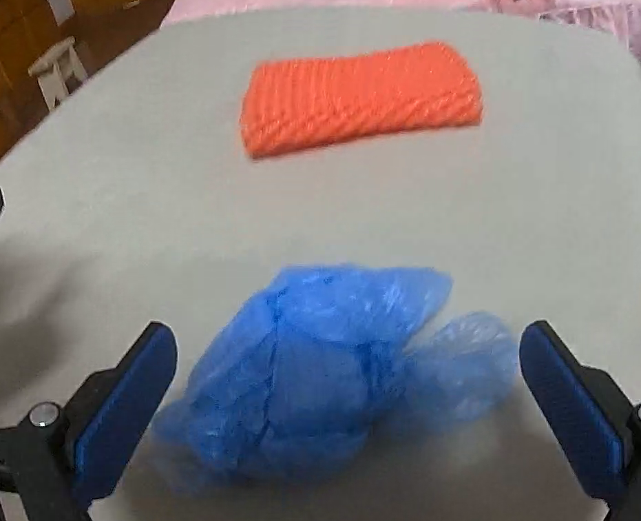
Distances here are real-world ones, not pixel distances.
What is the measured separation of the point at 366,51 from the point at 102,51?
2.595 meters

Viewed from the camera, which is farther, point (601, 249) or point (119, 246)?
point (119, 246)

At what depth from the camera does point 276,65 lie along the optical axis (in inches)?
10.98

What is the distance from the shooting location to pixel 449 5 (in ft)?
1.913

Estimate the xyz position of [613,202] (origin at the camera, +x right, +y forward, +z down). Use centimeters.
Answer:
(15.2, 17.9, -2.6)

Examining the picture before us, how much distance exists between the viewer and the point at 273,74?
0.268 metres

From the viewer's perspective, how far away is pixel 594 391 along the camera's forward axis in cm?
7.2

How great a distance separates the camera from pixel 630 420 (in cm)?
6.1

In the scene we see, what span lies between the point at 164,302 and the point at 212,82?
225 mm

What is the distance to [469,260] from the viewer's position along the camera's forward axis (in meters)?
0.177

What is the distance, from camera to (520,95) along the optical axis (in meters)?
0.249

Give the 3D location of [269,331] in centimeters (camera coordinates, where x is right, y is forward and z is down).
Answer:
(-1.7, 13.5, 2.3)

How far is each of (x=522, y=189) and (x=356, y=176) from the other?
89mm

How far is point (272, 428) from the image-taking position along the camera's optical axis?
12.1cm

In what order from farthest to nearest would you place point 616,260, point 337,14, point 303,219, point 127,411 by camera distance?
point 337,14 > point 303,219 > point 616,260 > point 127,411

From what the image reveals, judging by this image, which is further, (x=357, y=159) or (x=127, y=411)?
(x=357, y=159)

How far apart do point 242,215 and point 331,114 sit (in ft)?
0.255

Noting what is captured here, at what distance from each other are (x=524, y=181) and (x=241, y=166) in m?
0.163

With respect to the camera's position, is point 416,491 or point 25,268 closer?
point 416,491

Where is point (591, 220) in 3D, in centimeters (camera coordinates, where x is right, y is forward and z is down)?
(13.3, 17.6, -1.6)

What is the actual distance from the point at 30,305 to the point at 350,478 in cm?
20.0

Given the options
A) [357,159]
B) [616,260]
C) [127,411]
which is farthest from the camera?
[357,159]

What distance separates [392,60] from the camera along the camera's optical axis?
0.862 ft
